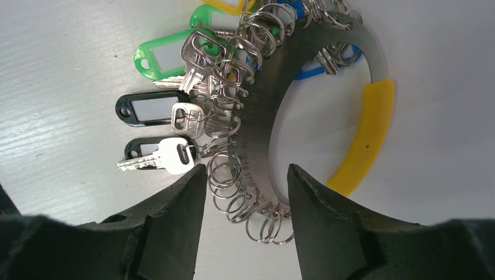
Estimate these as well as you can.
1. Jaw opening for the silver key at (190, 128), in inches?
0.8 in, roughly.
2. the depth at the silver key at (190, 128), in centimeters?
Looks like 16.1 cm.
